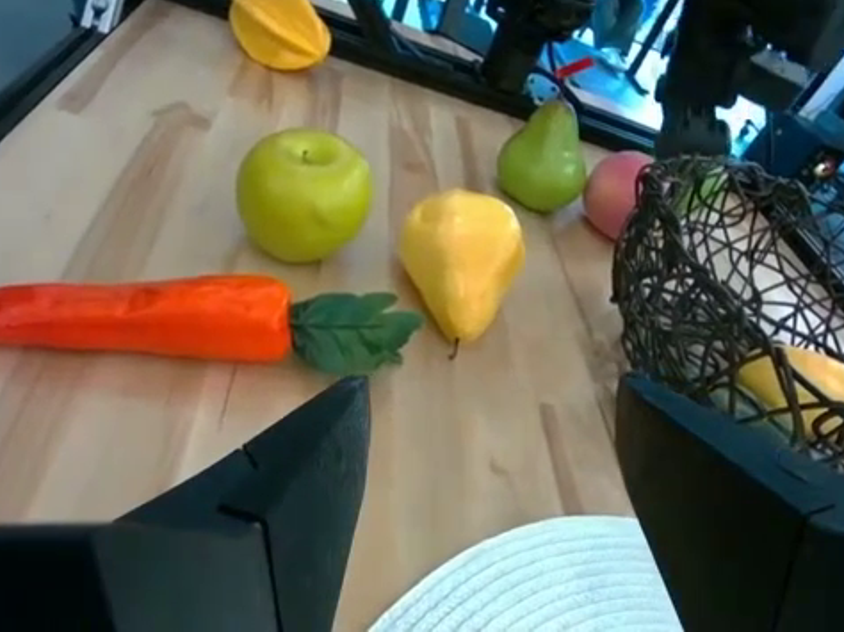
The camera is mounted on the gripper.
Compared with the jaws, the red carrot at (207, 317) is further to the left in the image.
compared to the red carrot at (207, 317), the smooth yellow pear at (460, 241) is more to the right in this shot.
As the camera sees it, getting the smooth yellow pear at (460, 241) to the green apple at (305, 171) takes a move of 3.3in left, 1.3in up and 1.0in back.
